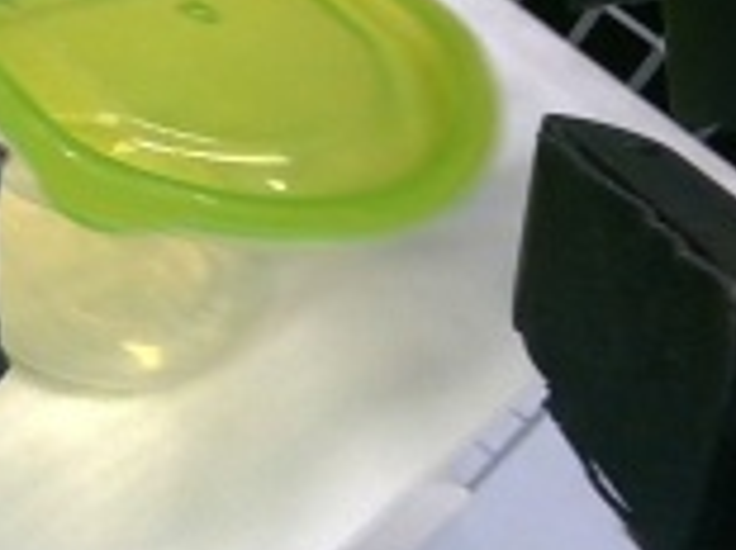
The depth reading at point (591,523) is fifty centimetres.
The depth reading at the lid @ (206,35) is nineteen centimetres.
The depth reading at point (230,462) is eighteen centimetres.
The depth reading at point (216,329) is twenty centimetres.
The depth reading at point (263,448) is nineteen centimetres.
